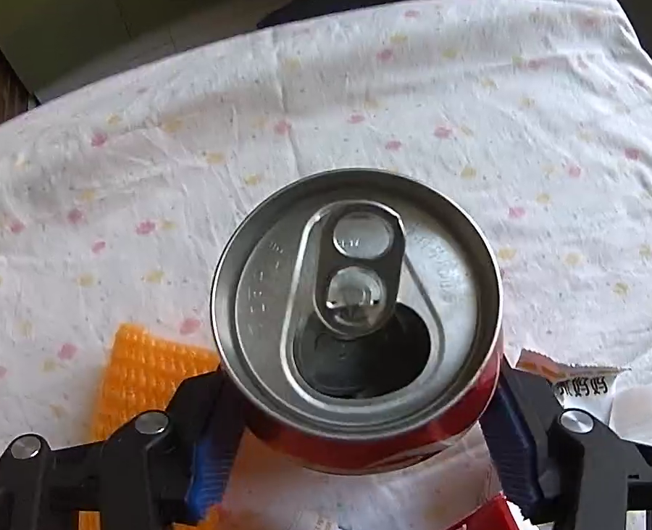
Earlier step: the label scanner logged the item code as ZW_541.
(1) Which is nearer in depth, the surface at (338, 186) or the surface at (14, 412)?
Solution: the surface at (338, 186)
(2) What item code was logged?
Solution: The logged item code was ZW_541.
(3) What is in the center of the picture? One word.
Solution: Can
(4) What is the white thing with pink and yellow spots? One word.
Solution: Tablecloth
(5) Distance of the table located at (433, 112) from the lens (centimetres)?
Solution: about 23.4 cm
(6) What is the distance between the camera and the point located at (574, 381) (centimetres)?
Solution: about 14.6 cm
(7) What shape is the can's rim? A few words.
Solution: Round, like a circle
